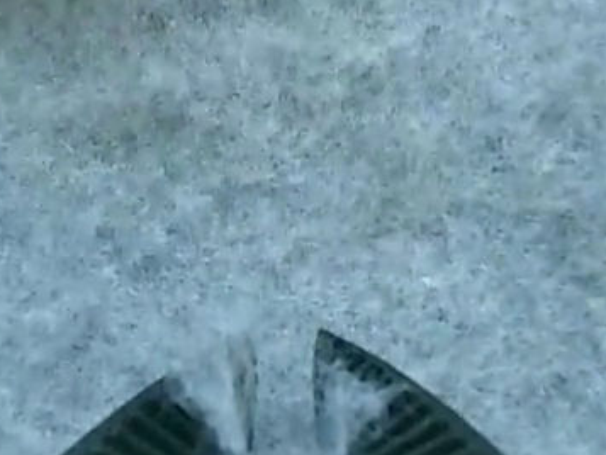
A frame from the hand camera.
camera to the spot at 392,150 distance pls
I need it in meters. The camera is 0.136 meters from the spot at 392,150.
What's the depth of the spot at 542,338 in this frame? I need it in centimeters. Roughly 13.0 centimeters.
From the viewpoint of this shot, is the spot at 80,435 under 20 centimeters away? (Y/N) Y
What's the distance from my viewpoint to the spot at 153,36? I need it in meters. Around 0.143 meters.
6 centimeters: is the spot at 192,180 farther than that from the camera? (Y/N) Y
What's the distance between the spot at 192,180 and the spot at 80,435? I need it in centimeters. It's about 5.0 centimeters.
